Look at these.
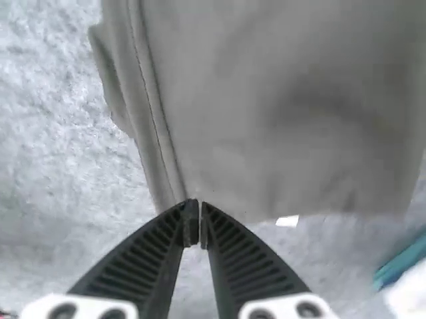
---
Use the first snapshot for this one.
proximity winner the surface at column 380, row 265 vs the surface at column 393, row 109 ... surface at column 393, row 109
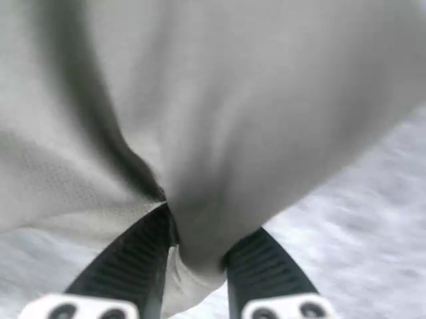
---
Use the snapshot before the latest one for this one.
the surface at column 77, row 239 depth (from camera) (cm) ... 23.5
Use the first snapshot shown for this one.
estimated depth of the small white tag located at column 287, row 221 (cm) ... 22.5
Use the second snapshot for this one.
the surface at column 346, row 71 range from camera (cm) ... 9.8
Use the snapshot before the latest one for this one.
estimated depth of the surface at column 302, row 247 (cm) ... 23.5
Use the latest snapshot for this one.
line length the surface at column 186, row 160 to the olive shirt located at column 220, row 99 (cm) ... 2.9
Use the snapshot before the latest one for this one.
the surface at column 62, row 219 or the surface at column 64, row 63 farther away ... surface at column 62, row 219
